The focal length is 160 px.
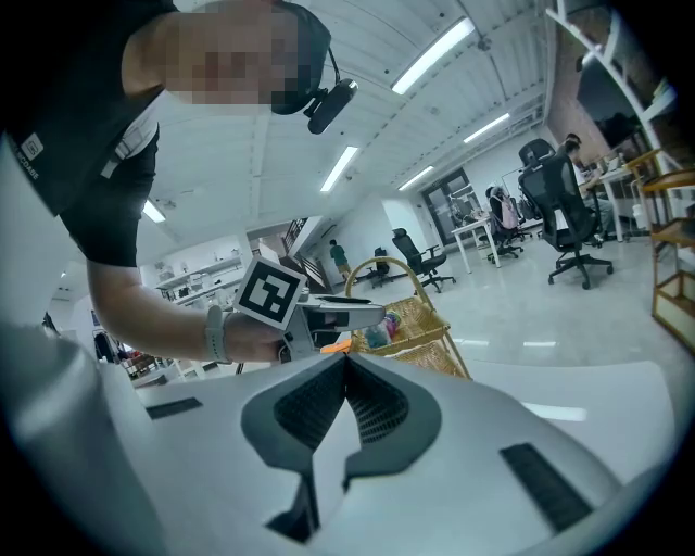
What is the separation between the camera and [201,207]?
7.564 ft

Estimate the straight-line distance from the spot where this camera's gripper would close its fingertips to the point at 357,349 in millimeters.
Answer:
170

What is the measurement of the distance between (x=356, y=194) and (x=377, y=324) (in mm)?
5108

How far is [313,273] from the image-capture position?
5.661m

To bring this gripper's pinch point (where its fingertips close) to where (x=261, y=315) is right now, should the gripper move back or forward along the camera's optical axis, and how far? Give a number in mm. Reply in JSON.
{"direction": "forward", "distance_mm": 51}

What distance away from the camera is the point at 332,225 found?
5736 millimetres

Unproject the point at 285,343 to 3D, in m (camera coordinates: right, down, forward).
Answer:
(-0.080, 0.088, 0.188)

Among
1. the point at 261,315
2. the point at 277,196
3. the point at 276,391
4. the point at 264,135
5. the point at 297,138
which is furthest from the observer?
the point at 277,196

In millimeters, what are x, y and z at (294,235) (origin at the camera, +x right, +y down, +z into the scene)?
(-1901, -1327, 5471)

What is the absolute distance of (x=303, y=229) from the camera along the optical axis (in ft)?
17.118

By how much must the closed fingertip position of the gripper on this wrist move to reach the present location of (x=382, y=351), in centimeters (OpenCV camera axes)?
(5.6, 6.2, 11.8)

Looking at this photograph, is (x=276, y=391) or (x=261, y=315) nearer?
(x=276, y=391)

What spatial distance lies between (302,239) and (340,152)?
323.2 centimetres

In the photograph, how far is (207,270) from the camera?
8.815 feet

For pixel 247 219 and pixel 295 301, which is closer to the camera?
pixel 295 301

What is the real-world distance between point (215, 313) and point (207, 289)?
3.371 meters

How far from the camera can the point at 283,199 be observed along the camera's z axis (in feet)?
11.309

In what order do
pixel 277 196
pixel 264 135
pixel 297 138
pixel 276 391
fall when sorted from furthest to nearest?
pixel 277 196
pixel 297 138
pixel 264 135
pixel 276 391

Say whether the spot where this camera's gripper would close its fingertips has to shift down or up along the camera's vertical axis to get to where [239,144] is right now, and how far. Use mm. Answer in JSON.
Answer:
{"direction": "up", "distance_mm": 1780}

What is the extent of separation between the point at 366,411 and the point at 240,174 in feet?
10.574

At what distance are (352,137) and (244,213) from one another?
2771mm

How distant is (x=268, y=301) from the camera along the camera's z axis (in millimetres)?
161

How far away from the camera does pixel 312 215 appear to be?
176.42 inches

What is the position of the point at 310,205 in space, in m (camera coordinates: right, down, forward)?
(-1.087, -1.862, 4.272)

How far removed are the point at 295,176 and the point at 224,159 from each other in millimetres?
1403

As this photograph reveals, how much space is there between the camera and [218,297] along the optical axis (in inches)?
97.57

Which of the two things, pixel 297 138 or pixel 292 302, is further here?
pixel 297 138
